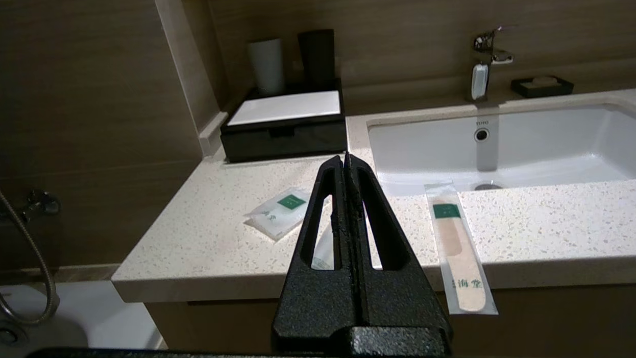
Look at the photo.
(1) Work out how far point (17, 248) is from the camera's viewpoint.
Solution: Estimated at 0.778m.
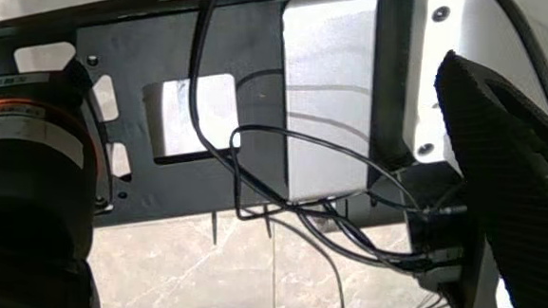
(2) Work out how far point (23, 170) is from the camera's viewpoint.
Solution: Estimated at 0.283m.
